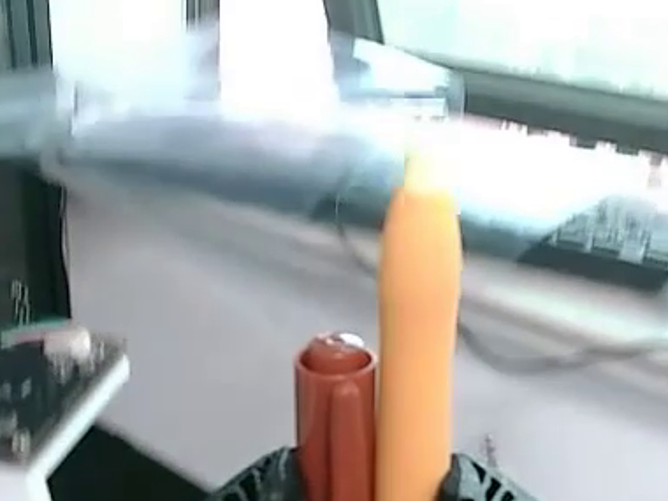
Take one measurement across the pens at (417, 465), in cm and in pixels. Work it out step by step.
True size ≈ 1.2 cm
Edges: (375, 464), (447, 466)
Size in pixels = √((447 − 375)² + (466 − 464)²) = 72 px
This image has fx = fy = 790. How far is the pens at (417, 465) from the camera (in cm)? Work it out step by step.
Depth = focal length × true size / size in pixels = 790 × 1.2 / 72 = 13.2 cm
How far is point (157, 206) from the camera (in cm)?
57.9
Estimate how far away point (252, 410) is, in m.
0.648
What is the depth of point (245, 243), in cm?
55.3
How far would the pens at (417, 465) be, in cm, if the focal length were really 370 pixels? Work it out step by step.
Depth = focal length × true size / size in pixels = 370 × 1.2 / 72 = 6.2 cm
